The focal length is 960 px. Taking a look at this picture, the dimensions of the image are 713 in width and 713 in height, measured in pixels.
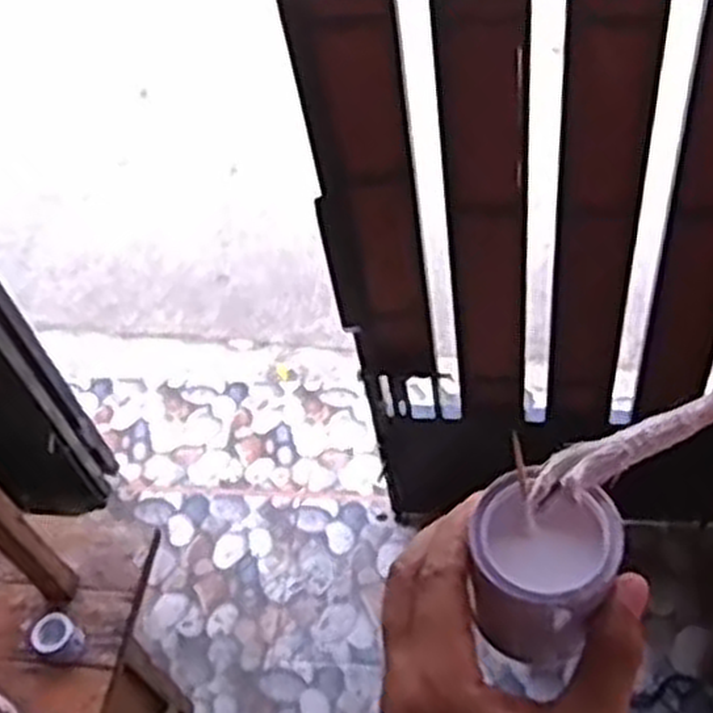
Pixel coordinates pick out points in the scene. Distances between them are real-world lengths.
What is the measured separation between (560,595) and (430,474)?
1.834 metres

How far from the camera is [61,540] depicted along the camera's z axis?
5.320 ft

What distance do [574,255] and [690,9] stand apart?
0.516 m

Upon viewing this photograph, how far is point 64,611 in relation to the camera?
1.580 metres

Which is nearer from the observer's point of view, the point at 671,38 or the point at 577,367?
the point at 671,38

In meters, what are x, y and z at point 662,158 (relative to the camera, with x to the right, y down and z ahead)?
(0.453, -0.293, 1.379)

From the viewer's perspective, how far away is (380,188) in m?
1.448

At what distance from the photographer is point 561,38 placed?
1205 millimetres

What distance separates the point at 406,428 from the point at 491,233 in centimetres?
60.0

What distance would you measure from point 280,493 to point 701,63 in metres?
1.613

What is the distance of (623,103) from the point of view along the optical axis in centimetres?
130.0

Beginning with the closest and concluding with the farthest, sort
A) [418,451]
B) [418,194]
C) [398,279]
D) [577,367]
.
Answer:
[418,194], [398,279], [577,367], [418,451]

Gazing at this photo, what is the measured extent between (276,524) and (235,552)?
0.385 feet

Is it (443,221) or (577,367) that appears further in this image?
(577,367)

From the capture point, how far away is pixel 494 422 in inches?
77.73

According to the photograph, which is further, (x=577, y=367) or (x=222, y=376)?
(x=222, y=376)

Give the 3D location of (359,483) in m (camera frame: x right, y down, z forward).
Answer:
(0.013, 0.322, 2.481)

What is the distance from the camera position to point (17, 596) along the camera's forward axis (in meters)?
1.608

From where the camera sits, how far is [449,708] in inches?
12.87

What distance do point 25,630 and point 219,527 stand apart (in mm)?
884

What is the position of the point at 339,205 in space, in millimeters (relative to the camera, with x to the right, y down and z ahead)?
(-23, -232, 1470)

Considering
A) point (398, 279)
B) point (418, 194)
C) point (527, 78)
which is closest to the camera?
point (527, 78)

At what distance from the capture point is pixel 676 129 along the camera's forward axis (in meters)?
1.324
